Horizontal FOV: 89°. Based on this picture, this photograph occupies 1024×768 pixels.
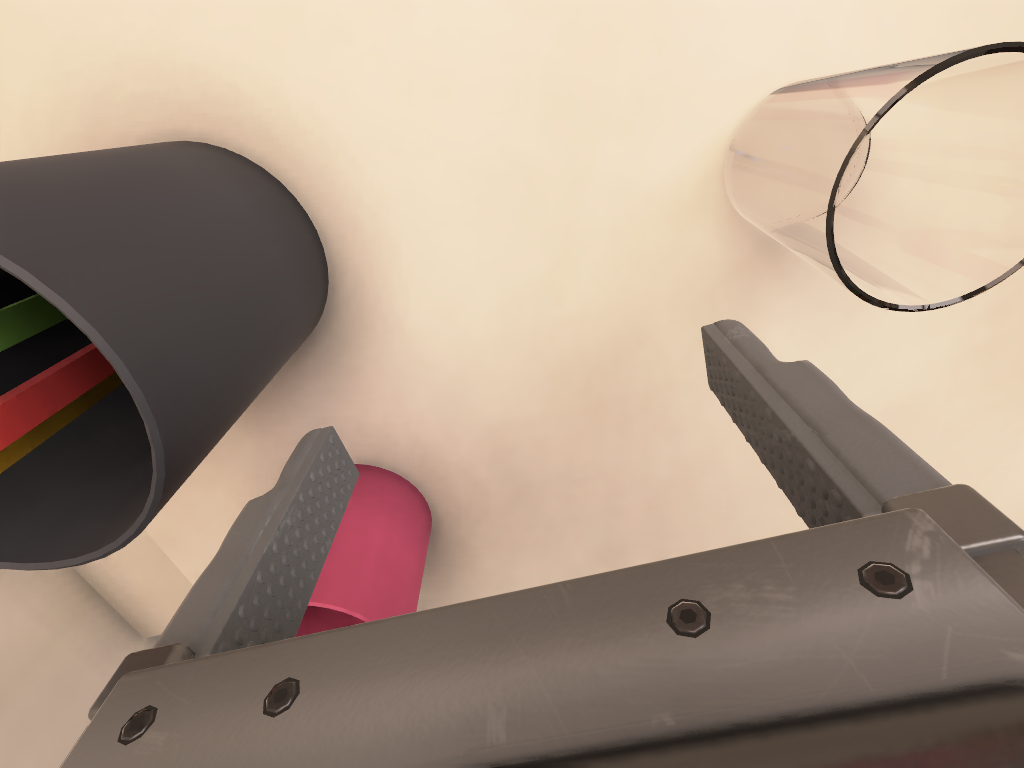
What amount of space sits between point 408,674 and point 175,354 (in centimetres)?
10.6

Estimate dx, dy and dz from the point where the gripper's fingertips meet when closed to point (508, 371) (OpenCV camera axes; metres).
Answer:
(-0.003, -0.013, 0.106)

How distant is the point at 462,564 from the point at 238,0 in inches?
11.68

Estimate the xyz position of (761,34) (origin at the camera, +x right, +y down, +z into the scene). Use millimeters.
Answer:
(93, -131, 193)

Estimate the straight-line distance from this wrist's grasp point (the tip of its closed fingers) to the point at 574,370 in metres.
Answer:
0.111

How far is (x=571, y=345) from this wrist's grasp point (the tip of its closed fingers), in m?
0.106

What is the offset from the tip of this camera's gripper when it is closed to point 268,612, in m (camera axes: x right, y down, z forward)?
(-0.053, 0.042, -0.046)

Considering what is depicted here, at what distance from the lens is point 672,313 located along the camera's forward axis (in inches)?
9.69

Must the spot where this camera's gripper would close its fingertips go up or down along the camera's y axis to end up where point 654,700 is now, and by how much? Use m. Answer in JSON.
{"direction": "down", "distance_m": 0.025}

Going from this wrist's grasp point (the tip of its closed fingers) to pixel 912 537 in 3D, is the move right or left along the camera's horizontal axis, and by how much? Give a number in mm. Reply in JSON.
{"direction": "right", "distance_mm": 43}

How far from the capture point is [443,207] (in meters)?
0.222

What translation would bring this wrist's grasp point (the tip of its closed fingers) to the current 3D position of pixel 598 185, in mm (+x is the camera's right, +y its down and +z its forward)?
(35, -90, 64)

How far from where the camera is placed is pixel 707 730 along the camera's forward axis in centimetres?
4.9

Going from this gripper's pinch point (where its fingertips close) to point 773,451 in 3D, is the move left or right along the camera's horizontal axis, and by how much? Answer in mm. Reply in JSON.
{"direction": "right", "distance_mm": 54}

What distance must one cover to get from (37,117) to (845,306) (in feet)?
1.166

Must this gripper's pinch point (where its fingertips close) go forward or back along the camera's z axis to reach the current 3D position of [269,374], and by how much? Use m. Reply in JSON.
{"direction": "forward", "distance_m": 0.036}

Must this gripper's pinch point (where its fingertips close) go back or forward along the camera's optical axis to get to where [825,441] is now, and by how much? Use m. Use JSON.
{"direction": "back", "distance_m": 0.063}

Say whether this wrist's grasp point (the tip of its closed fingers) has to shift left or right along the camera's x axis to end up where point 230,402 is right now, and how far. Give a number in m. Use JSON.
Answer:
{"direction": "left", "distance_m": 0.087}

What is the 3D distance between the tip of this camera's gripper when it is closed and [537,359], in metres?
0.105

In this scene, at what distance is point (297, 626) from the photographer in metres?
0.117
